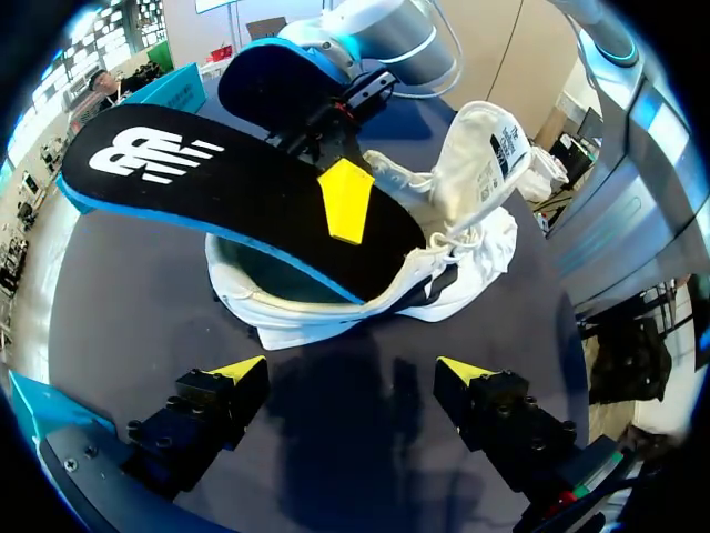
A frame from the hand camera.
[request] Which is farther from the spot the photo was taken from, pixel (484, 153) or pixel (529, 128)?
[reply] Of pixel (484, 153) and pixel (529, 128), the one sitting further away is pixel (529, 128).
[request] Can you tell how far pixel (455, 398) is from the camera?
[reply] In camera coordinates, pixel (455, 398) has a depth of 9.1 centimetres.
[request] Estimate the distance that separates pixel (529, 128) and pixel (194, 259).
[reply] A straight line from pixel (529, 128) to pixel (194, 259) would be 310.8 centimetres long.
[request] Give me the direct distance from pixel (409, 144) to pixel (383, 394).
[reply] A string stretched from pixel (409, 144) to pixel (383, 394) would measure 35.5 centimetres.
